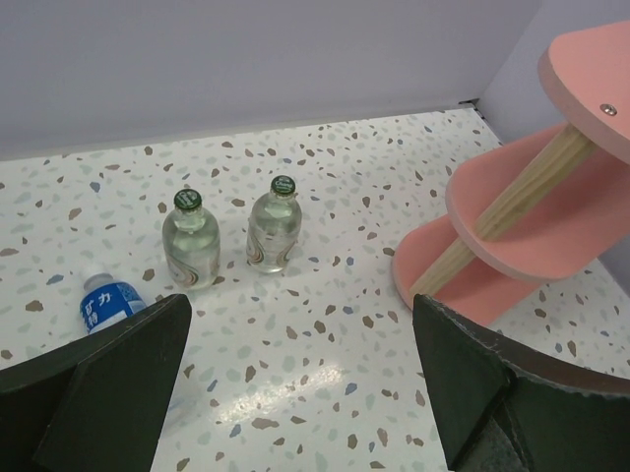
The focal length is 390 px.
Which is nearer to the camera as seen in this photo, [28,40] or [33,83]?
[28,40]

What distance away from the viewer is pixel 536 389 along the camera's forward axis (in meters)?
0.066

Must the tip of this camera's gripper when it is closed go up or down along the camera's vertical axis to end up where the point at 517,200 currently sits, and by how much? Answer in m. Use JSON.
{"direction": "up", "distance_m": 0.061}

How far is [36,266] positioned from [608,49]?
0.673 meters

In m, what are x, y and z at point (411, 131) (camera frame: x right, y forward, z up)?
(0.191, 0.805, 0.227)

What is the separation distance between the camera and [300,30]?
61.2 centimetres

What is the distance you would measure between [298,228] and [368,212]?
0.696 ft

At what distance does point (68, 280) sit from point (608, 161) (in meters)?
0.760

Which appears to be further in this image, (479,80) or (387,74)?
(479,80)

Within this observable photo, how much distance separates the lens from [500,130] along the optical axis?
92.3cm

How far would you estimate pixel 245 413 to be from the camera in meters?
0.446

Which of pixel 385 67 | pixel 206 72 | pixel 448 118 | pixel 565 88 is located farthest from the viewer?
pixel 448 118

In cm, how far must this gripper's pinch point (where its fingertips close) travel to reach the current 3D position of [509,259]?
33.0

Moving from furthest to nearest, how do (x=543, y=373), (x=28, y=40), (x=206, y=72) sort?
(x=206, y=72) > (x=28, y=40) > (x=543, y=373)

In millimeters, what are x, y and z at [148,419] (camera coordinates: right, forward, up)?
(-51, 111, -53)

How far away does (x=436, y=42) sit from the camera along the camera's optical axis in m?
0.745

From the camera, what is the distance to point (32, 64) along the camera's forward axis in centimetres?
50.0

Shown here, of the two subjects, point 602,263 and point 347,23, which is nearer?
point 347,23

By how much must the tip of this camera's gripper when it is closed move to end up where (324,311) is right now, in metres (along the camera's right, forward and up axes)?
(0.012, 0.390, -0.077)

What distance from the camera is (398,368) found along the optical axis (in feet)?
1.696

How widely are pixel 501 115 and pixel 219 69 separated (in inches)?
26.30

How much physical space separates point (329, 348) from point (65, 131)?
0.521 m

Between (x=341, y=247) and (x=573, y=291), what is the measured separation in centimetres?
42.0

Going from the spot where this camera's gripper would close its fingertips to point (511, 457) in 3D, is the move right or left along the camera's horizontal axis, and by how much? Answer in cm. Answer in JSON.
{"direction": "right", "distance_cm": 4.6}

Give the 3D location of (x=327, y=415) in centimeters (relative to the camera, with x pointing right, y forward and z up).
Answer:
(0.7, 46.5, -21.5)

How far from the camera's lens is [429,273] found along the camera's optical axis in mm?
501

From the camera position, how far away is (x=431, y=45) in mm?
744
